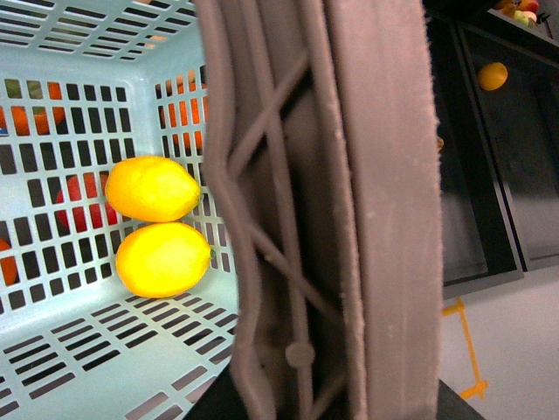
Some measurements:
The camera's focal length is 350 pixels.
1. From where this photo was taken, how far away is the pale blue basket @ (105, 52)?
10.9 inches
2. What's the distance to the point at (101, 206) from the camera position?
11.8 inches
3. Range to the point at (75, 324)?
11.1 inches
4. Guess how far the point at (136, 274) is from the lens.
10.8 inches
